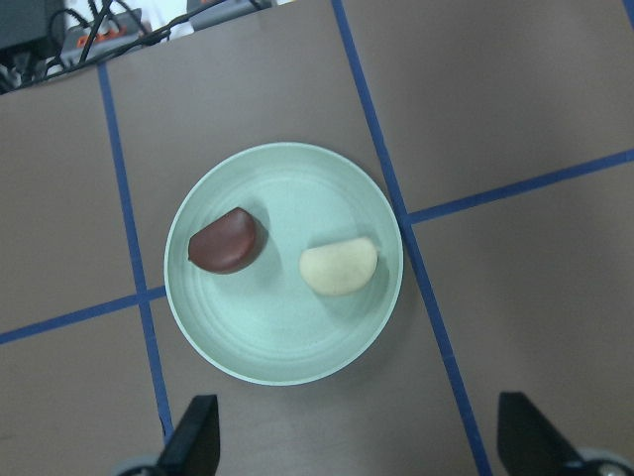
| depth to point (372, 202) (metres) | 0.383 |
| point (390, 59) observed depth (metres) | 0.424 |
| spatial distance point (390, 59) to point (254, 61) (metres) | 0.130 |
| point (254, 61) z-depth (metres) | 0.440 |
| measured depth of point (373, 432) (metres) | 0.367 |
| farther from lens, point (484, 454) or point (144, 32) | point (144, 32) |
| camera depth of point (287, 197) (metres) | 0.407 |
